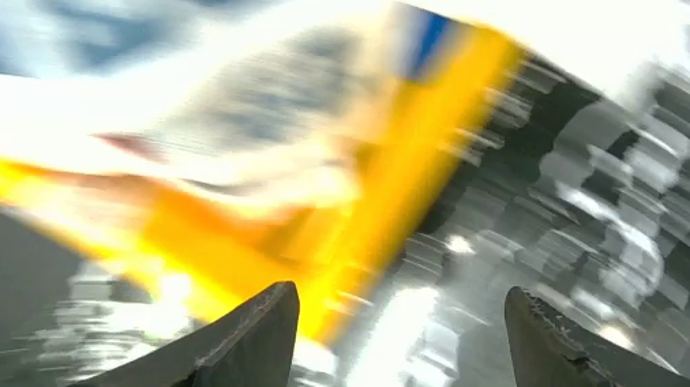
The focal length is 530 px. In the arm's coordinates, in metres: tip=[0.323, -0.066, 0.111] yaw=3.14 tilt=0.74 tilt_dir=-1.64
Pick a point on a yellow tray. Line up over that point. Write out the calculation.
Yellow tray: pixel (332, 251)
Going straight down, the gripper lands at: (389, 249)
Offset right in the image ≈ -0.023 m
Offset up in the image ≈ 0.006 m
Image right, in the arm's axes = (cos(yaw), sin(yaw)) = (cos(3.14), sin(3.14)) = (-1.000, 0.002)
Image up, in the arm's axes = (-sin(yaw), cos(yaw)) = (-0.002, -1.000)
Move = offset right · image right + offset up · image up = -0.023 · (-1.000, 0.002) + 0.006 · (-0.002, -1.000) = (0.023, -0.006) m
Goal = tip + move = (0.323, -0.066) + (0.023, -0.006) = (0.346, -0.072) m
Distance to move = √(0.023² + (-0.006)²) = 0.024 m
Lined up before the move (within 0.02 m)? 0.024 ≥ 0.02, so no
